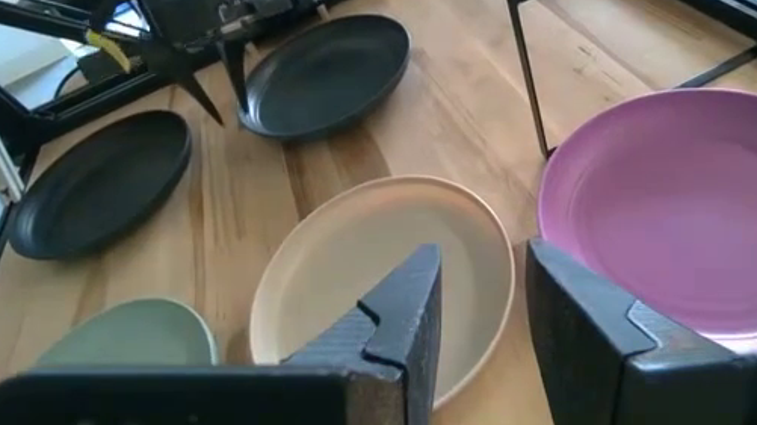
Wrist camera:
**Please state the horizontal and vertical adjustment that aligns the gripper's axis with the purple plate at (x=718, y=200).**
Right 17.1 centimeters; down 6.9 centimeters

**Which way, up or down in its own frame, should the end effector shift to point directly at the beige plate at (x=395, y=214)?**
Down

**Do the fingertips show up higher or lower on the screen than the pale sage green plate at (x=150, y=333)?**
Higher

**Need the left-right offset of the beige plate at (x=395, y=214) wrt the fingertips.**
Left 4.4 centimeters

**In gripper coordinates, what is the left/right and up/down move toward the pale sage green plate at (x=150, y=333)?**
Left 23.2 centimeters; down 18.7 centimeters

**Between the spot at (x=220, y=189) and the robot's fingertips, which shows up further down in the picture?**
The robot's fingertips

